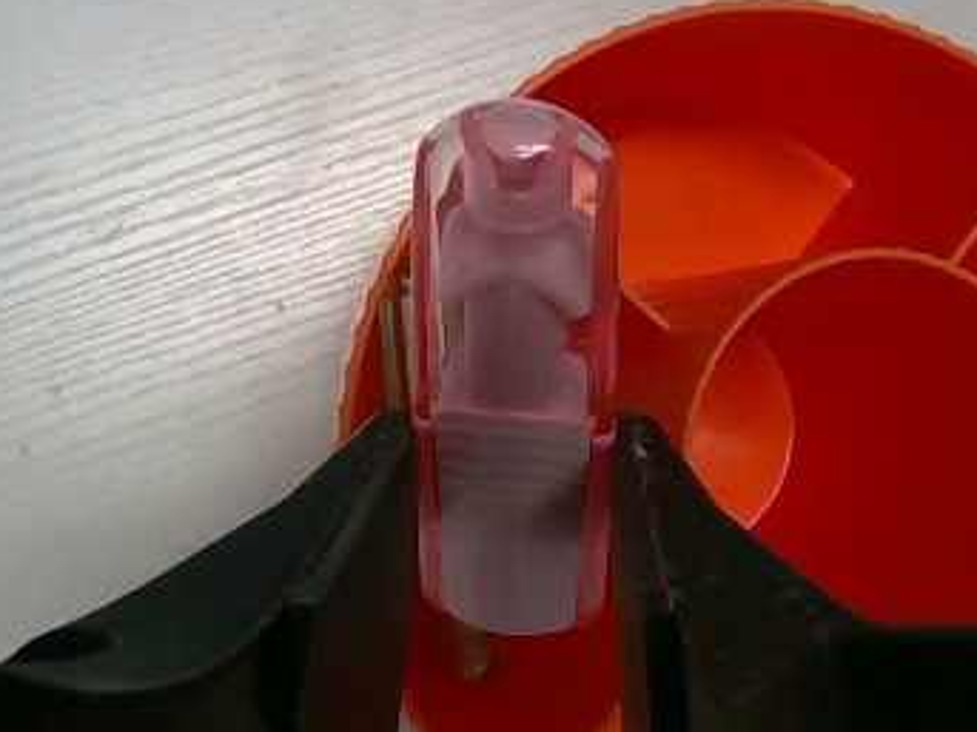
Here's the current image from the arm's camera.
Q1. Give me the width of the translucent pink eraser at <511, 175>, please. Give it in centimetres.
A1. approximately 2.6 cm

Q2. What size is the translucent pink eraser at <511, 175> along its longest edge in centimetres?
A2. approximately 7.1 cm

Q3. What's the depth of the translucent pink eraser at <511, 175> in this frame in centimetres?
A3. approximately 14.1 cm

